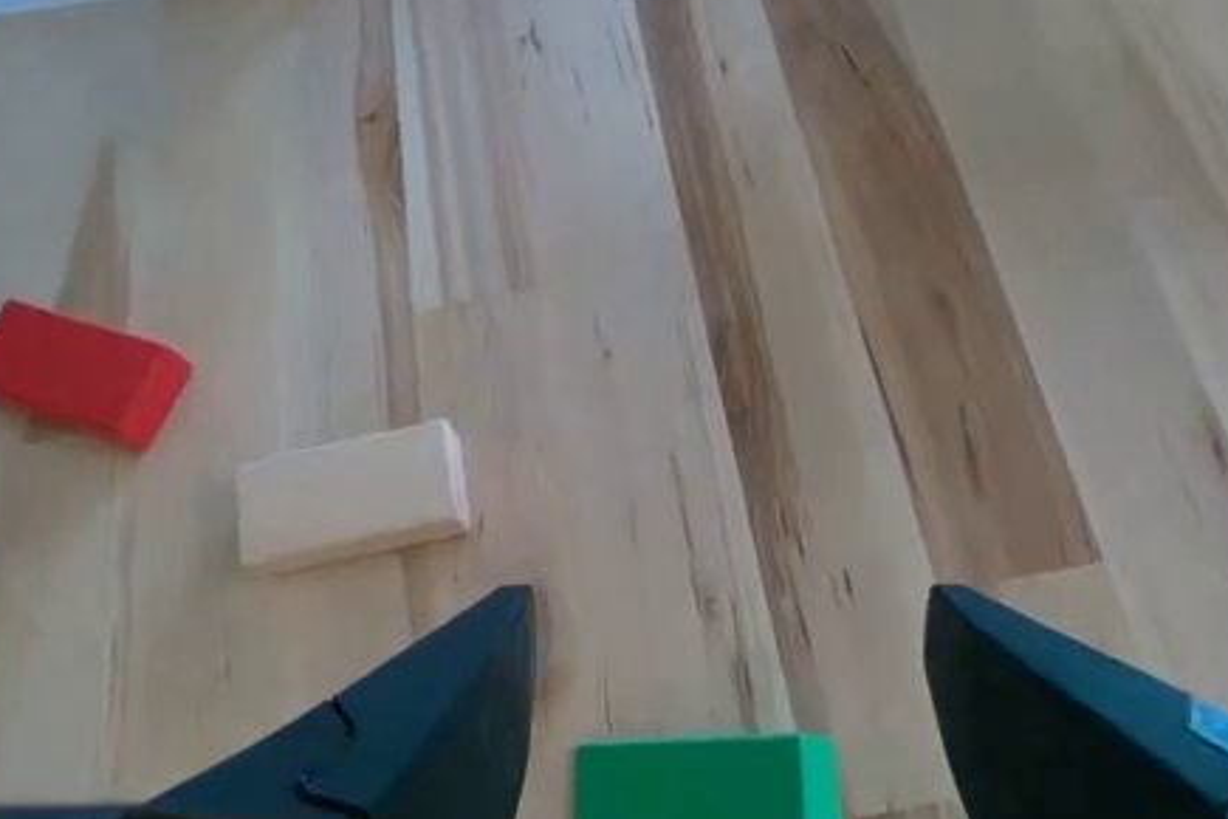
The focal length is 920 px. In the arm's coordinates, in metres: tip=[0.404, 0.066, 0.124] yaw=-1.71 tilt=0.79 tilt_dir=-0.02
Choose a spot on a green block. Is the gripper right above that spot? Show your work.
Green block: at (709, 803)
Where the gripper would land: (762, 744)
Error right in the picture ~ -0.012 m
Error up in the picture ~ -0.012 m
Picture right, in the arm's axes = (cos(yaw), sin(yaw)) = (cos(-1.71), sin(-1.71)) = (-0.139, -0.990)
Picture up, in the arm's axes = (-sin(yaw), cos(yaw)) = (0.990, -0.139)
Move = error right * picture right + error up * picture up = -0.012 * (-0.139, -0.990) + (-0.012) * (0.990, -0.139) = (-0.010, 0.014) m
Goal = tip + move = (0.404, 0.066) + (-0.010, 0.014) = (0.394, 0.080) m
Distance to move = sqrt((-0.010)**2 + 0.014**2) = 0.017 m
Lined up (within 0.02 m)? 0.017 < 0.02, so yes
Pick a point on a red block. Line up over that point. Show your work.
Red block: at (71, 371)
Where the gripper would land: (762, 744)
Error right in the picture ~ -0.201 m
Error up in the picture ~ 0.110 m
Picture right, in the arm's axes = (cos(yaw), sin(yaw)) = (cos(-1.71), sin(-1.71)) = (-0.139, -0.990)
Picture up, in the arm's axes = (-sin(yaw), cos(yaw)) = (0.990, -0.139)
Move = error right * picture right + error up * picture up = -0.201 * (-0.139, -0.990) + 0.110 * (0.990, -0.139) = (0.137, 0.184) m
Goal = tip + move = (0.404, 0.066) + (0.137, 0.184) = (0.541, 0.250) m
Distance to move = sqrt(0.137**2 + 0.184**2) = 0.229 m
Lined up already (within 0.02 m)? 0.229 >= 0.02, so no
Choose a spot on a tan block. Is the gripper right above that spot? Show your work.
Tan block: at (351, 498)
Where the gripper would land: (762, 744)
Error right in the picture ~ -0.109 m
Error up in the picture ~ 0.066 m
Picture right, in the arm's axes = (cos(yaw), sin(yaw)) = (cos(-1.71), sin(-1.71)) = (-0.139, -0.990)
Picture up, in the arm's axes = (-sin(yaw), cos(yaw)) = (0.990, -0.139)
Move = error right * picture right + error up * picture up = -0.109 * (-0.139, -0.990) + 0.066 * (0.990, -0.139) = (0.080, 0.099) m
Goal = tip + move = (0.404, 0.066) + (0.080, 0.099) = (0.484, 0.165) m
Distance to move = sqrt(0.080**2 + 0.099**2) = 0.127 m
Lined up (within 0.02 m)? 0.127 >= 0.02, so no
